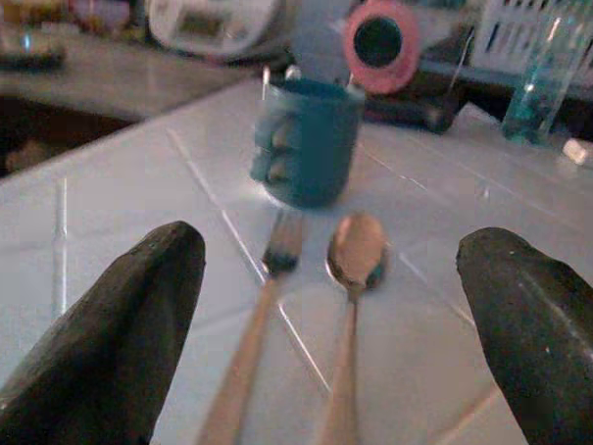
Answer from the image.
**Distance of the spoon seen at (353, 270) from the lens? Reply in plain English.**
Maybe 22.9 cm.

**Distance of the fork seen at (271, 285) from the lens? Reply in plain English.**
Maybe 21.5 cm.

**Distance of point (491, 198) from the lens? Reply in plain English.**
Maybe 36.2 cm.

**Distance of point (147, 319) from the lens? Reply in plain English.**
Maybe 6.8 cm.

**Distance of point (558, 434) from the lens? Reply in plain English.**
Maybe 6.4 cm.

**Distance of point (359, 255) from the lens? Reply in plain English.**
Maybe 23.7 cm.

**Estimate the distance from the camera to point (462, 270). Reply in plain English.**
I'd estimate 9.8 cm.

**What's the range from the camera to point (351, 313)? Reply in plain English.**
Close to 20.3 cm.

